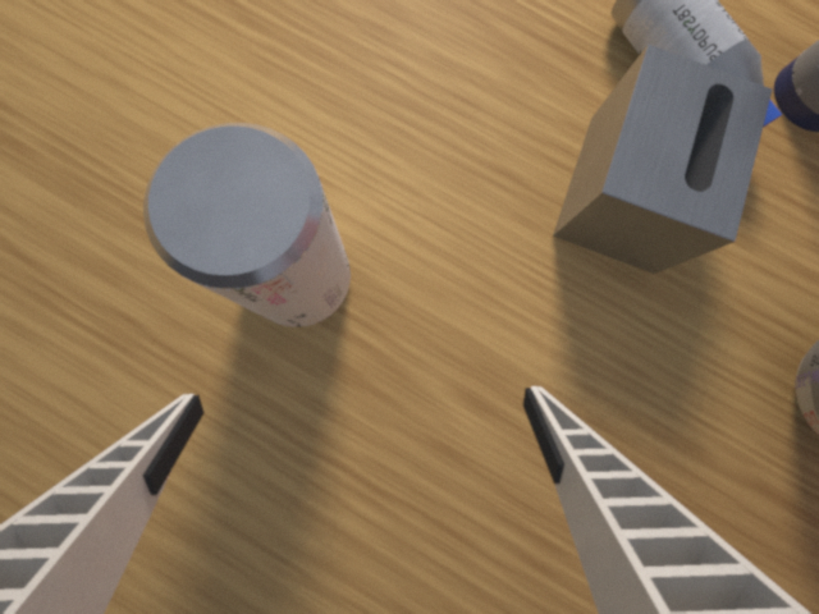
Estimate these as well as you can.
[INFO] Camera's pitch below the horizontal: 80°
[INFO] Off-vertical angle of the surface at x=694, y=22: 61°
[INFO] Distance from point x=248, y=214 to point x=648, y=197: 19.6 cm
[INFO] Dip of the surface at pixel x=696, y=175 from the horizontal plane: 90°
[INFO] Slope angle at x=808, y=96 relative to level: 89°
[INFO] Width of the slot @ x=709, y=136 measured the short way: 1.5 cm
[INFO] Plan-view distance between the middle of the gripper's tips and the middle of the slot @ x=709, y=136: 22.4 cm
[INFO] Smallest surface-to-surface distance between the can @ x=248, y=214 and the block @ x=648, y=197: 13.8 cm
